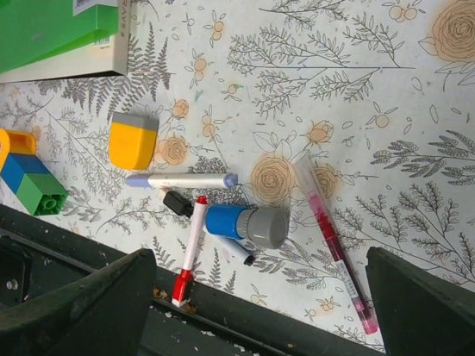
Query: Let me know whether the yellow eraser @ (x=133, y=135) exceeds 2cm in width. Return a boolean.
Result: true
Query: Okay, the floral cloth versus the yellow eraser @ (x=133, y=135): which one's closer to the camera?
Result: floral cloth
